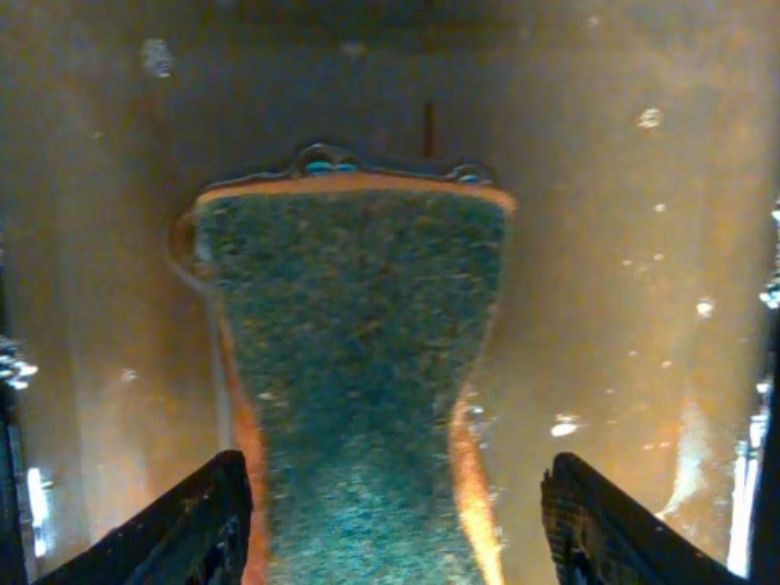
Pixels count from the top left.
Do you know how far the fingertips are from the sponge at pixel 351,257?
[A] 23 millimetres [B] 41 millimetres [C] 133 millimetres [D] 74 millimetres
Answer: [B] 41 millimetres
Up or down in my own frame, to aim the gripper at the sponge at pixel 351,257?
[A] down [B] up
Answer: [B] up
